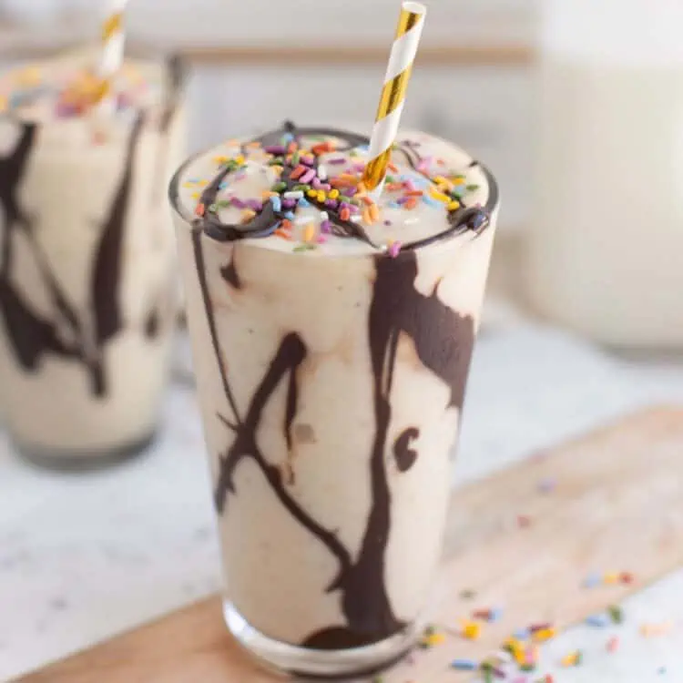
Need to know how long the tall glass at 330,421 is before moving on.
Approximately 14.8 cm.
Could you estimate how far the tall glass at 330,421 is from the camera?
Approximately 46.7 cm.
